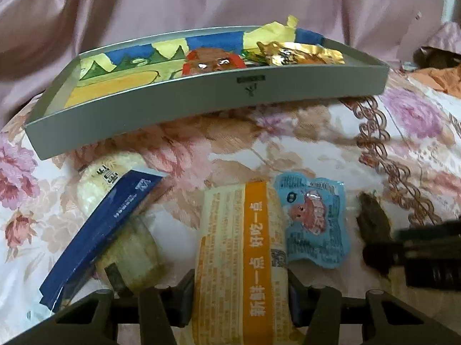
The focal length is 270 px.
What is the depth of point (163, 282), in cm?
18.4
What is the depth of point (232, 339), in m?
0.099
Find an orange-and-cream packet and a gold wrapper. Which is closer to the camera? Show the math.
Orange-and-cream packet: pixel (241, 289), depth ≈ 11.3 cm
Gold wrapper: pixel (279, 54), depth ≈ 25.7 cm
Compare the depths: 11.3 < 25.7
Closer to the camera: orange-and-cream packet
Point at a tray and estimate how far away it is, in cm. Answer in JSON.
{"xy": [57, 129], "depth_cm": 16.3}
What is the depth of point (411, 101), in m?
0.271
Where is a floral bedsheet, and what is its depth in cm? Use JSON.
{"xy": [412, 145], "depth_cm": 27.9}
